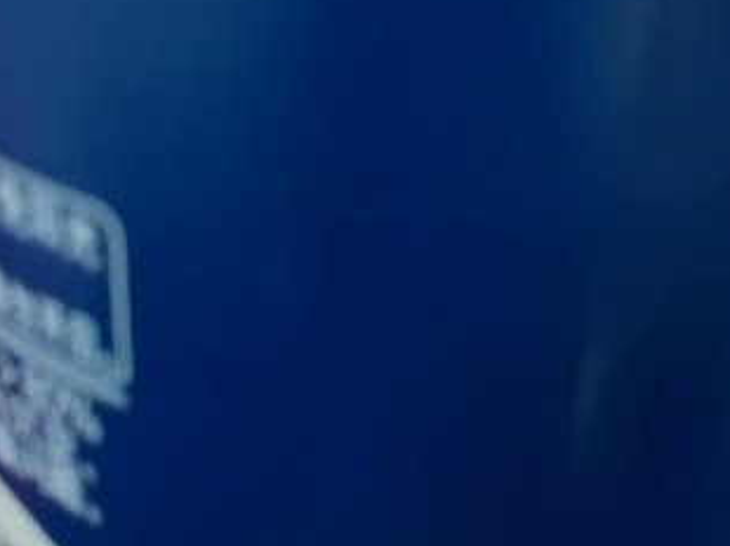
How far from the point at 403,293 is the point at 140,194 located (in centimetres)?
1.1

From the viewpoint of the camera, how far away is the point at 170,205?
0.057m

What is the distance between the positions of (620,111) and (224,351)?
0.061 ft

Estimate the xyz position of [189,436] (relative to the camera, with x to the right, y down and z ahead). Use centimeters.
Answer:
(-0.8, 0.7, 6.1)

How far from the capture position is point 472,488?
0.203 ft

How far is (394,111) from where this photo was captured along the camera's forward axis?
2.13 inches

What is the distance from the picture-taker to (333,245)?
0.186ft

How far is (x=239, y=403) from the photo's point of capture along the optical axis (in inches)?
2.37

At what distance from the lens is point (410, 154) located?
0.180ft

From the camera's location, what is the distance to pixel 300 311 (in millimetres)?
58

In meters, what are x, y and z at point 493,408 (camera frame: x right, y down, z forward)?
(0.005, 0.006, 0.060)

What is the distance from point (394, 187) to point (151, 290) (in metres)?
0.011

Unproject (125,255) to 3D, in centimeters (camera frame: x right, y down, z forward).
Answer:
(-1.0, -0.1, 5.8)

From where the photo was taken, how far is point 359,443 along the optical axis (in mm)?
61

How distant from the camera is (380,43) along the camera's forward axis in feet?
0.174
